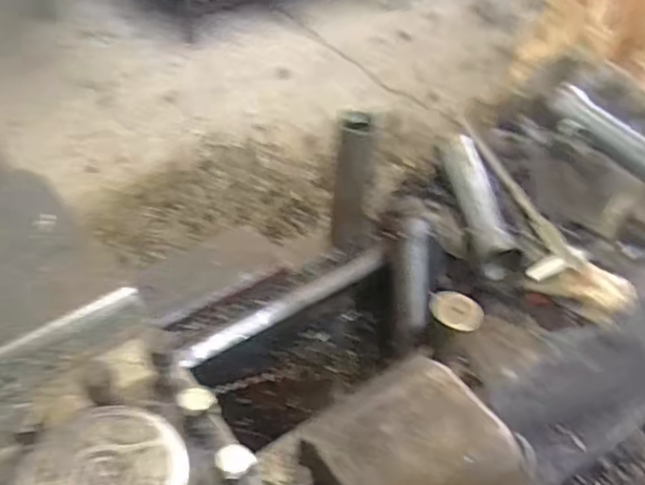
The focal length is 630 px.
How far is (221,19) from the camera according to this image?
2643 mm

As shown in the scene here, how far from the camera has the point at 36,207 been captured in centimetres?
67.7

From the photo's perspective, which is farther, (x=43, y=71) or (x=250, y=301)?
(x=43, y=71)

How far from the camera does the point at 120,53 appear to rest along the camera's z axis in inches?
96.96

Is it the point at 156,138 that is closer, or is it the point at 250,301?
the point at 250,301

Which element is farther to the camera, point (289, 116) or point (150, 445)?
point (289, 116)

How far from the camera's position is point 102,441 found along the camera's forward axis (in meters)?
0.336

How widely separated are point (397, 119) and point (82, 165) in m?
1.117

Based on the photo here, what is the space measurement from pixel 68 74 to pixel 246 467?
7.755ft

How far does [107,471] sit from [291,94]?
220.3cm

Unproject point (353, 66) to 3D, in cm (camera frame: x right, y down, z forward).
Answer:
(12.1, -68.9, 247.8)

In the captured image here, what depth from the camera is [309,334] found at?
0.769 metres

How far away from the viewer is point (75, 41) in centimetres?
243.7

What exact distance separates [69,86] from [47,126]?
11.83 inches

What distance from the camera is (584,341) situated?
69.6 centimetres

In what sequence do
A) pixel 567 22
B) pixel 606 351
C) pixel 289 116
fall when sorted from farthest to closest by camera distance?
pixel 289 116 > pixel 567 22 > pixel 606 351

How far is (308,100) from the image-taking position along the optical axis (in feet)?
7.892

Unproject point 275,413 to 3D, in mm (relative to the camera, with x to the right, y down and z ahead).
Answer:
(-54, 197, 729)

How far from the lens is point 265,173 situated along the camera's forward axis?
1.899 meters

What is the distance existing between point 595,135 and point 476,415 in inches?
17.98

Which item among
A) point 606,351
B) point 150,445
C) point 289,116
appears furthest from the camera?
point 289,116

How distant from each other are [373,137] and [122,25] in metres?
1.145

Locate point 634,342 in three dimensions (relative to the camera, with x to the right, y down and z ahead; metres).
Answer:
(0.361, 0.116, 0.734)
